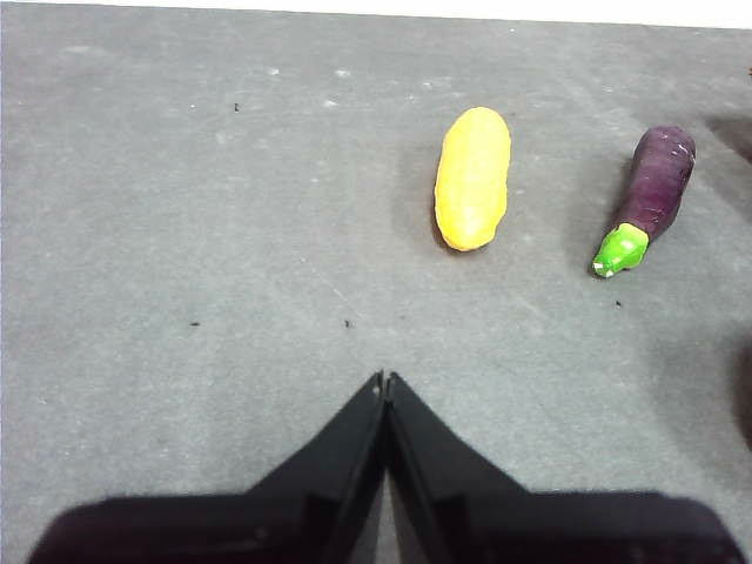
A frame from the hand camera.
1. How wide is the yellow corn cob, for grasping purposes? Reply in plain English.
Close to 4.0 centimeters.
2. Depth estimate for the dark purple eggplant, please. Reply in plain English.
About 34.3 centimeters from the camera.
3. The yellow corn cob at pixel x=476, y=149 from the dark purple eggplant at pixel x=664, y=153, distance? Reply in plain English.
About 12.5 centimeters apart.
